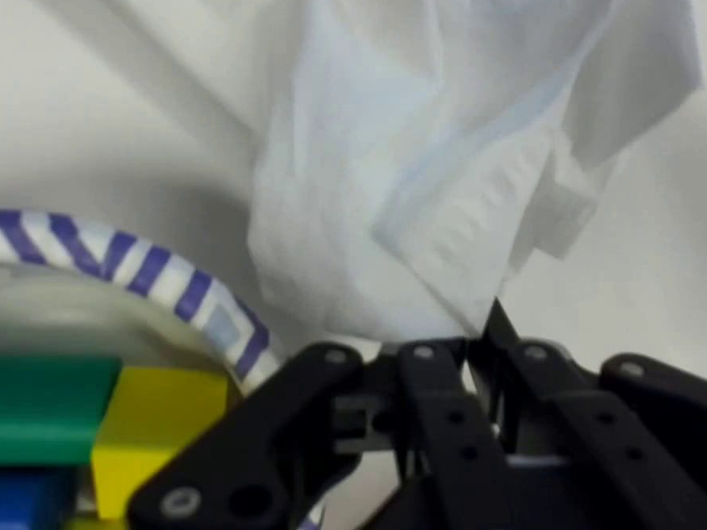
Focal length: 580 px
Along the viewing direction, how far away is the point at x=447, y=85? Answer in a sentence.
The camera sees the point at x=447, y=85 at a depth of 0.131 meters.
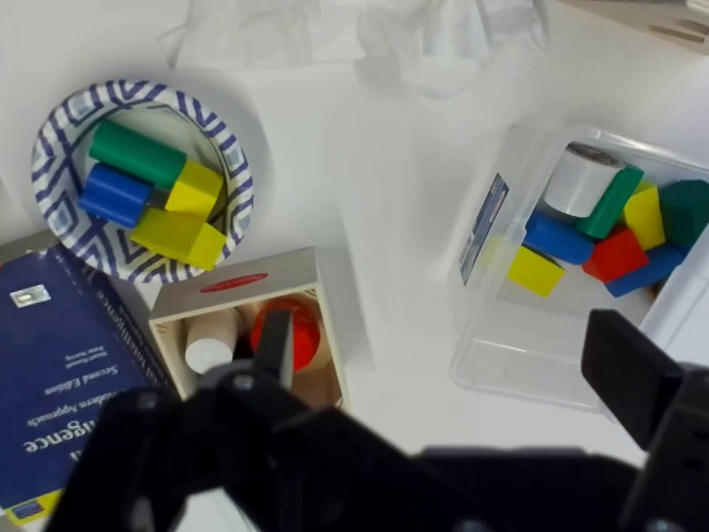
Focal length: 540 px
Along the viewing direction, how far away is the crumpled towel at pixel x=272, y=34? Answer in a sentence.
The camera sees the crumpled towel at pixel x=272, y=34 at a depth of 0.366 meters.
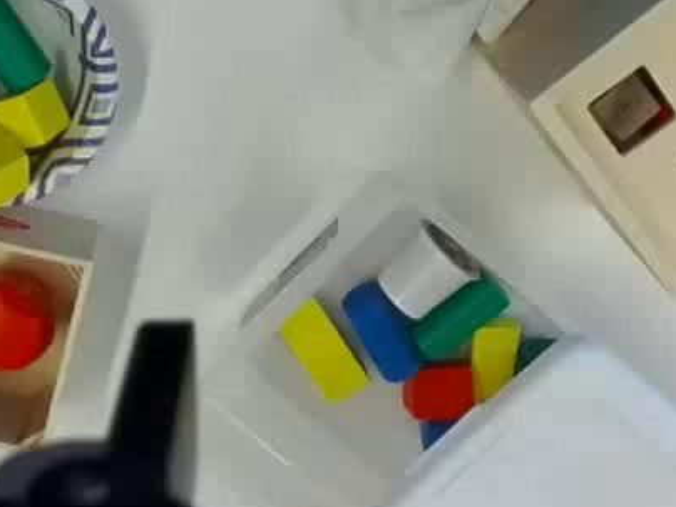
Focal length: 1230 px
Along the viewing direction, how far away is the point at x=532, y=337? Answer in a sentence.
The camera sees the point at x=532, y=337 at a depth of 0.795 meters.
